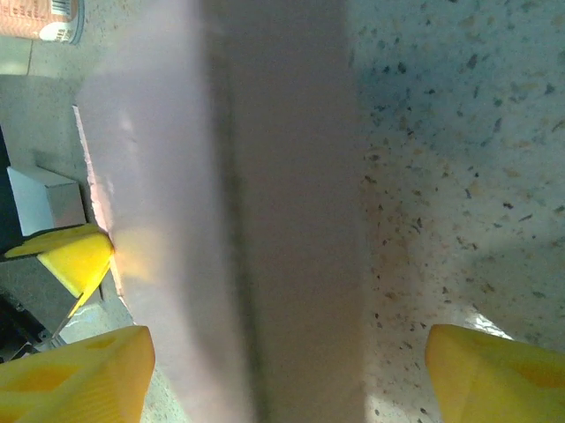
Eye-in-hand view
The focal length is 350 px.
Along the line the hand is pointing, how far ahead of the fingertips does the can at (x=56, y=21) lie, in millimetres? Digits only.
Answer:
212
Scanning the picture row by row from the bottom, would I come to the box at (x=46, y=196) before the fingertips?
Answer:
no
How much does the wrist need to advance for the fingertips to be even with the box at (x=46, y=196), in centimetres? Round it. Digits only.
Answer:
23
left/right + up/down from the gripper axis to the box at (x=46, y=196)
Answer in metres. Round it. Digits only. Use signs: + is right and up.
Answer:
(-0.23, -0.05)
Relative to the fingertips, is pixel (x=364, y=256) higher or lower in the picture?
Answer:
higher
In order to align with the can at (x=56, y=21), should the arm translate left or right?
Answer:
left
